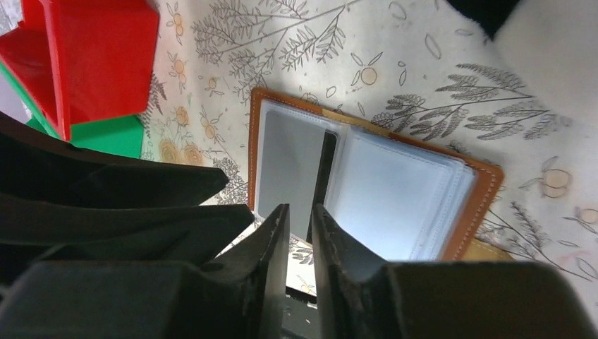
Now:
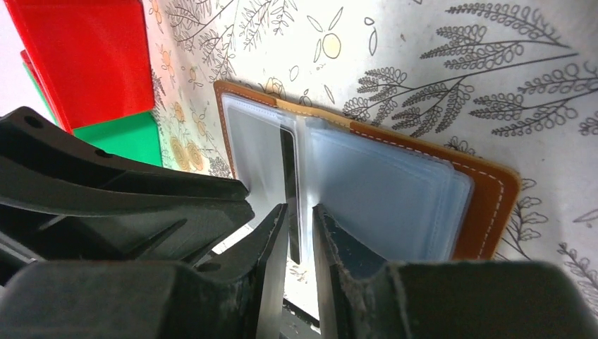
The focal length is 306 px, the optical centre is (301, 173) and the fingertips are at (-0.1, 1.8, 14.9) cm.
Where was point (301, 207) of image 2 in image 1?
[330, 195]
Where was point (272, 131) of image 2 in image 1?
[317, 133]
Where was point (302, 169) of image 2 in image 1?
[339, 163]
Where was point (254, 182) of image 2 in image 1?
[284, 176]
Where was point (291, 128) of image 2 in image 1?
[336, 132]
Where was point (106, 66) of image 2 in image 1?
[115, 67]
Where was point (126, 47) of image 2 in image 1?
[135, 53]
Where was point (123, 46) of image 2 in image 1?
[133, 51]
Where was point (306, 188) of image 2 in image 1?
[339, 179]
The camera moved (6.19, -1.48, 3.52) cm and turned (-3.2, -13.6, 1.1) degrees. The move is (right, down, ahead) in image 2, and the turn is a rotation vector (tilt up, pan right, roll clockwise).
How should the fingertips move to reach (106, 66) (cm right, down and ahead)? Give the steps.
Same point in image 1: (115, 67)
Lens distortion: small
Corrected for the turn = (115, 67) rotated by (3.2, 13.6, -1.1) degrees = (199, 62)
Shift in x = 199 − 106 = 93 px
Pixels from centre = 199 − 301 = -102 px
Depth = (focal length × move right − pixels from centre × move ahead) ÷ shift = (306 × 6.19 − (-102) × 3.52) ÷ 93 = (1894.14 − (-359.04)) ÷ 93 = 2253.18 ÷ 93 = 24.2 cm
Right of the camera ≈ -15.7 cm
Down from the camera ≈ -8.6 cm
Offset = (right, down, depth) − fingertips = (-15.7, -8.6, 24.2) − (-0.1, 1.8, 14.9) = (-15.6, -10.4, 9.3) cm
Would closing now pinch that exact spot? no
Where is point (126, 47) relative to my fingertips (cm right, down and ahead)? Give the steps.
Same point in image 1: (135, 53)
Lens distortion: small
Corrected for the turn = (135, 53) rotated by (3.2, 13.6, -1.1) degrees = (215, 47)
Shift in x = 215 − 126 = 89 px
Pixels from centre = 215 − 301 = -86 px
Depth = (focal length × move right − pixels from centre × move ahead) ÷ shift = (306 × 6.19 − (-86) × 3.52) ÷ 89 = (1894.14 − (-302.72)) ÷ 89 = 2196.86 ÷ 89 = 24.7 cm
Right of the camera ≈ -14.4 cm
Down from the camera ≈ -10.2 cm
Offset = (right, down, depth) − fingertips = (-14.4, -10.2, 24.7) − (-0.1, 1.8, 14.9) = (-14.3, -12.0, 9.8) cm
Would closing now pinch that exact spot? no
